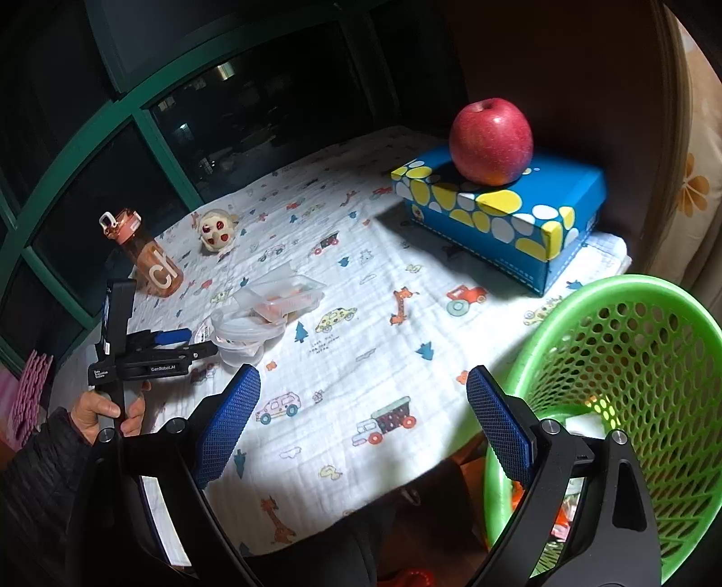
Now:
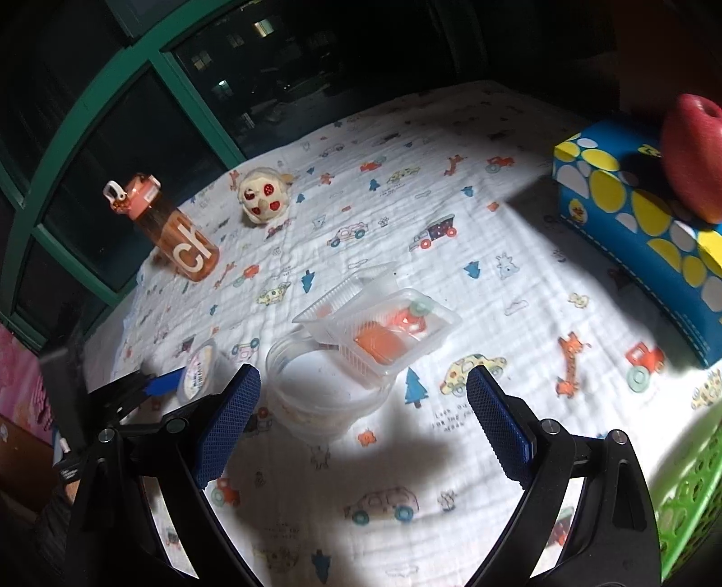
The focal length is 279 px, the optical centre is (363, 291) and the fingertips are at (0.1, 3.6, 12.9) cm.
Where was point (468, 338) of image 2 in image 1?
[334, 300]
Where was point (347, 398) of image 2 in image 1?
[257, 337]
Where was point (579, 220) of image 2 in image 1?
[420, 218]
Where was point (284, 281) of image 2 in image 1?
[229, 286]
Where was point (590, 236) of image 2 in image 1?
[430, 227]
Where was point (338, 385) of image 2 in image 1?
[252, 328]
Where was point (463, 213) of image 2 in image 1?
[345, 229]
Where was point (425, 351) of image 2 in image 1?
[308, 310]
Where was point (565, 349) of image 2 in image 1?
[397, 296]
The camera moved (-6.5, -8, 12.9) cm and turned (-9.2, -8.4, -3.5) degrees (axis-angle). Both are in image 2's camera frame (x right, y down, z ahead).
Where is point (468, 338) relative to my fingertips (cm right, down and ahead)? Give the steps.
Match in image 1: (334, 300)
Lens distortion: too large to triangulate
Estimated depth ≈ 20.1 cm
Right of the camera ≈ 8.1 cm
Down from the camera ≈ 3.7 cm
From the fingertips = (right, down, depth) − fingertips = (8.1, 3.7, 20.1) − (0.1, 3.6, 12.9) = (8.0, 0.1, 7.2) cm
If I closed now, would that point be between the fingertips? no
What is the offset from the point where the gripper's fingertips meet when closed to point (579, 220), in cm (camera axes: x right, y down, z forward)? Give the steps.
Match in image 1: (420, 218)
Lens distortion: too large to triangulate
Estimated depth ≈ 19.2 cm
Right of the camera ≈ 19.7 cm
Down from the camera ≈ -6.5 cm
From the fingertips = (right, down, depth) − fingertips = (19.7, -6.5, 19.2) − (0.1, 3.6, 12.9) = (19.6, -10.1, 6.3) cm
If I closed now, would that point be between the fingertips? no
